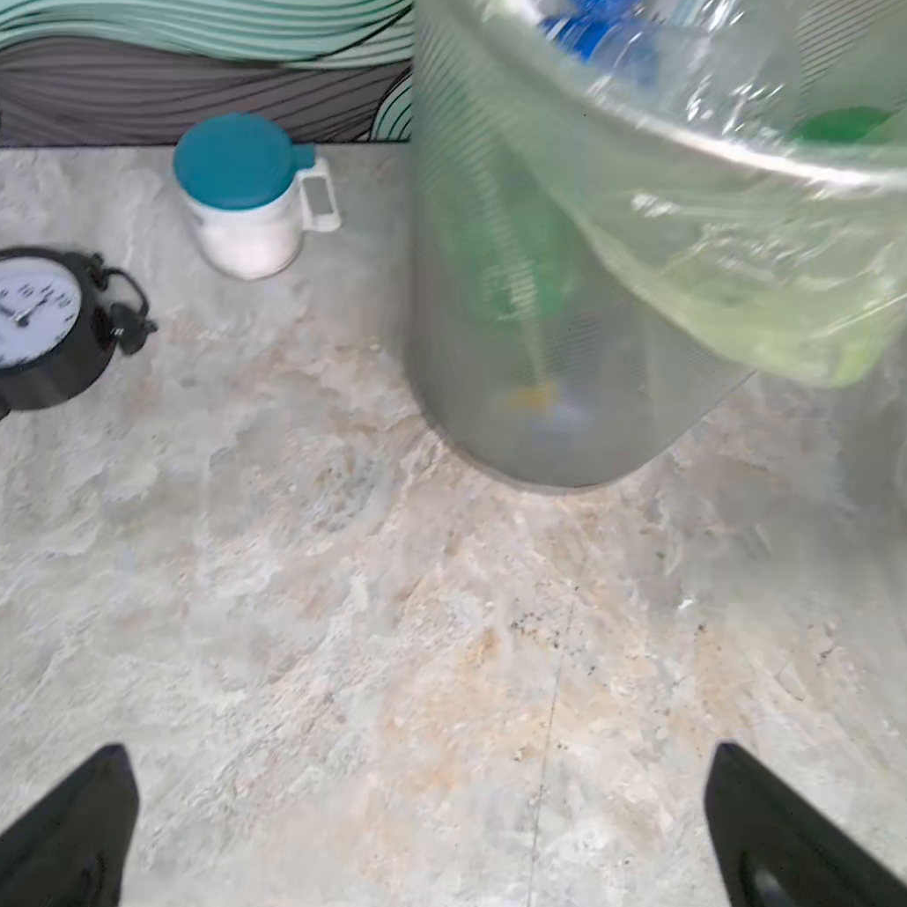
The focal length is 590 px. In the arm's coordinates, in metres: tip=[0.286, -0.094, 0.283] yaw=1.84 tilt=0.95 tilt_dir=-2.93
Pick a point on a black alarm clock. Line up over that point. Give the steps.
Black alarm clock: pixel (21, 322)
Going straight down, the gripper lands at: (377, 764)
Gap right in the picture ≈ -0.252 m
Gap up in the picture ≈ 0.255 m
Picture right, in the arm's axes = (cos(yaw), sin(yaw)) = (cos(1.84), sin(1.84)) = (-0.266, 0.964)
Picture up, in the arm's axes = (-sin(yaw), cos(yaw)) = (-0.964, -0.266)
Move = gap right × picture right + gap up × picture up = -0.252 × (-0.266, 0.964) + 0.255 × (-0.964, -0.266) = (-0.179, -0.311) m
New position = tip + move = (0.286, -0.094) + (-0.179, -0.311) = (0.107, -0.405) m
Distance to move = √((-0.179)² + (-0.311)²) = 0.359 m
Lined up before moving (within 0.02 m)? 0.359 ≥ 0.02, so no
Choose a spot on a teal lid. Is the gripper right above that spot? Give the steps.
Teal lid: pixel (250, 195)
Going straight down, the gripper lands at: (377, 764)
Gap right in the picture ≈ -0.096 m
Gap up in the picture ≈ 0.324 m
Picture right, in the arm's axes = (cos(yaw), sin(yaw)) = (cos(1.84), sin(1.84)) = (-0.266, 0.964)
Picture up, in the arm's axes = (-sin(yaw), cos(yaw)) = (-0.964, -0.266)
Move = gap right × picture right + gap up × picture up = -0.096 × (-0.266, 0.964) + 0.324 × (-0.964, -0.266) = (-0.287, -0.179) m
New position = tip + move = (0.286, -0.094) + (-0.287, -0.179) = (-0.001, -0.273) m
Distance to move = √((-0.287)² + (-0.179)²) = 0.338 m
Lined up (within 0.02 m)? 0.338 ≥ 0.02, so no
